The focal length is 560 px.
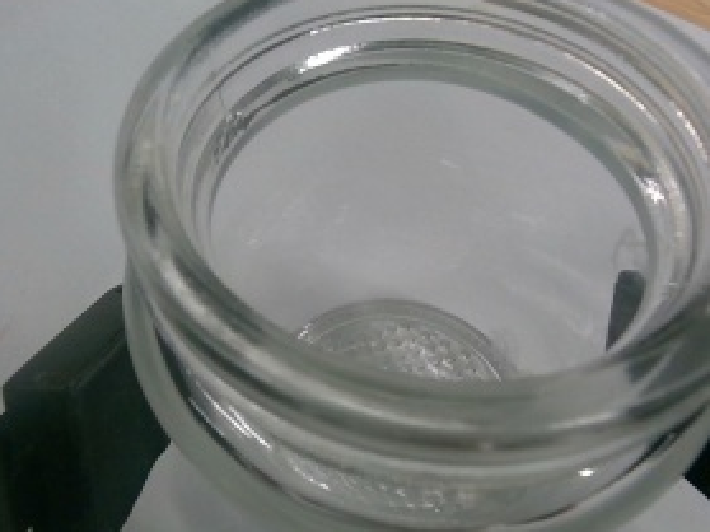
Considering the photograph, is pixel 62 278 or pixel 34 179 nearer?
pixel 62 278

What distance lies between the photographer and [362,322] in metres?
0.162

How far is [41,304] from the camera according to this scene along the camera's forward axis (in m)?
0.157

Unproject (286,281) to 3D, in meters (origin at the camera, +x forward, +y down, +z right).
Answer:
(0.169, 0.005, -0.021)

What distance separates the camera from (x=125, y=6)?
24.0cm

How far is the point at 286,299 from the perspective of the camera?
166mm

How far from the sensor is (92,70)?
0.216m

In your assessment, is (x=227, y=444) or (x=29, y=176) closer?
(x=227, y=444)

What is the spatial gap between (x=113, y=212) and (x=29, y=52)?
0.324 feet

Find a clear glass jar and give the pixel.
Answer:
[451,220]

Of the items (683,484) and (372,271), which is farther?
(372,271)

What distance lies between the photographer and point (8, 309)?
15.7 centimetres

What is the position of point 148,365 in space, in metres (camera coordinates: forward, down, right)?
(0.075, 0.013, -0.028)

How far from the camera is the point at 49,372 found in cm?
6.5

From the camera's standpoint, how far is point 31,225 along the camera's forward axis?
17.3cm
